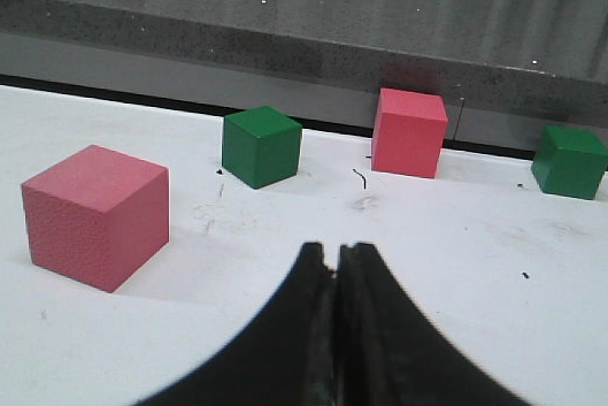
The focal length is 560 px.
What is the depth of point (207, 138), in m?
0.54
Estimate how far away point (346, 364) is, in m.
0.10
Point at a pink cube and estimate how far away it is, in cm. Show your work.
Position in the image: (97, 215)
Edge pixels: (22, 191), (168, 240)
Apparent size = sqrt((168 - 22)**2 + (240 - 191)**2) = 154 px
Real size ~ 9.5 cm
Distance = focal length * real size / apparent size = 560 * 9.5 / 154 = 34.5 cm
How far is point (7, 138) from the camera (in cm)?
48.7
